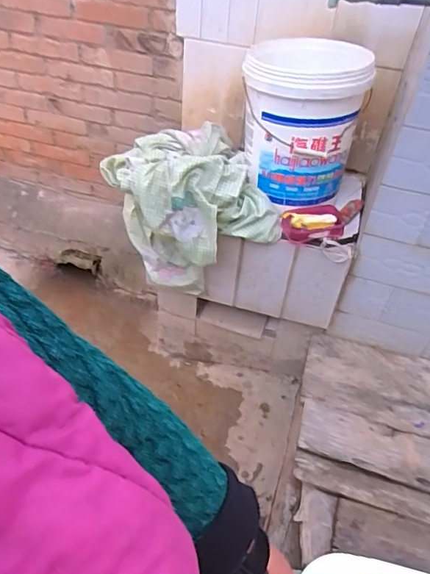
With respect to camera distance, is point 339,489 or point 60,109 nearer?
point 339,489

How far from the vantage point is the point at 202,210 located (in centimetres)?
117.4

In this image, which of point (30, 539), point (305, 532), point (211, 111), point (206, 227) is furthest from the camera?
point (211, 111)

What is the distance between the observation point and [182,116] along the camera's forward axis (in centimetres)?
156.9

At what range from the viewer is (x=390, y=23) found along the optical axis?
1.14 metres

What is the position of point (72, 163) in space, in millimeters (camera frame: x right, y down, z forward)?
(-554, -474, 1817)

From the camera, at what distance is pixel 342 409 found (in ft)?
4.13

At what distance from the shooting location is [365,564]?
59.7cm

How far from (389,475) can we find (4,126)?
1.77 metres

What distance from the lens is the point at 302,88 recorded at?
1.06m

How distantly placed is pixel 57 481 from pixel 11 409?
31 millimetres

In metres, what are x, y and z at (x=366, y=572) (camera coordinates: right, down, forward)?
(0.188, 0.357, 0.591)

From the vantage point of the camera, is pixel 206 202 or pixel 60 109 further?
pixel 60 109

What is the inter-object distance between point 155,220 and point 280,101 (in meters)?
0.40

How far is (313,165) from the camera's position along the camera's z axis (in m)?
1.19

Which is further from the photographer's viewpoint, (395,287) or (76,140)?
(76,140)

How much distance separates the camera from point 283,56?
131.7 cm

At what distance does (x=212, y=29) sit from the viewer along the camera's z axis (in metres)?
1.40

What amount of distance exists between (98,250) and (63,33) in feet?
2.60

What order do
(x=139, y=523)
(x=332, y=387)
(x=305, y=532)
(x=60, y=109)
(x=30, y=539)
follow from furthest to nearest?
(x=60, y=109) → (x=332, y=387) → (x=305, y=532) → (x=139, y=523) → (x=30, y=539)

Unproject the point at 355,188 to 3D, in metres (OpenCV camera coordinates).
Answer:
(0.406, -0.285, 1.419)

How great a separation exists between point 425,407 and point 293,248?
559 millimetres

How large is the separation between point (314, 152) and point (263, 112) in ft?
0.50
